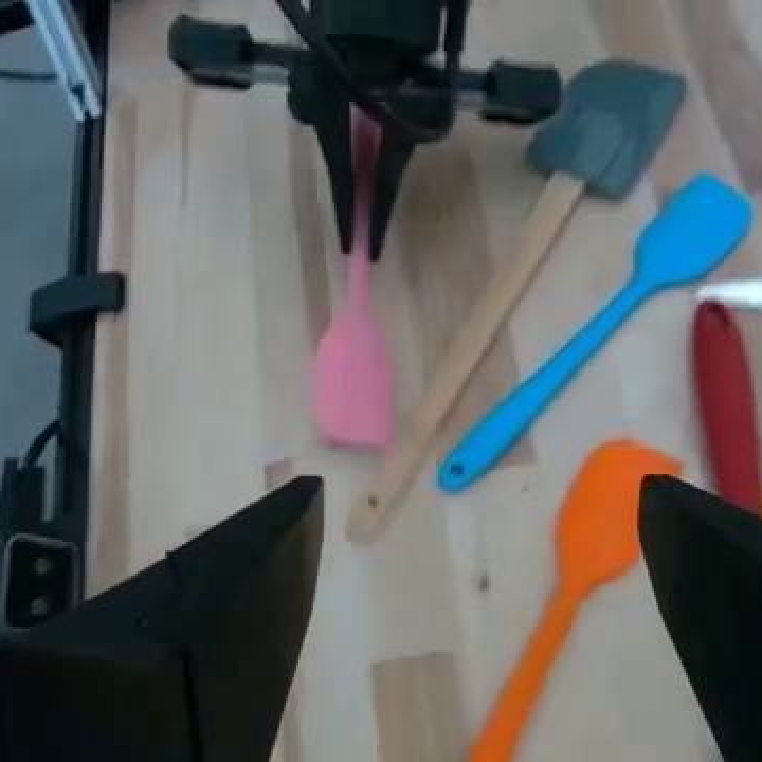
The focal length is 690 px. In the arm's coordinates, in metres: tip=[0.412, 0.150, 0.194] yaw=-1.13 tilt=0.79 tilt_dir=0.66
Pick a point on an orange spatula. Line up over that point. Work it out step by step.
Orange spatula: pixel (585, 555)
Going straight down, the gripper lands at: (543, 610)
Error right in the image ≈ 0.019 m
Error up in the image ≈ 0.022 m
Image right, in the arm's axes = (cos(yaw), sin(yaw)) = (cos(-1.13), sin(-1.13)) = (0.427, -0.904)
Image up, in the arm's axes = (-sin(yaw), cos(yaw)) = (0.904, 0.427)
Move = error right · image right + error up · image up = 0.019 · (0.427, -0.904) + 0.022 · (0.904, 0.427) = (0.028, -0.008) m
Goal = tip + move = (0.412, 0.150) + (0.028, -0.008) = (0.440, 0.142) m
Length of the move = √(0.028² + (-0.008)²) = 0.029 m
Lined up before the move (within 0.02 m)? 0.029 ≥ 0.02, so no
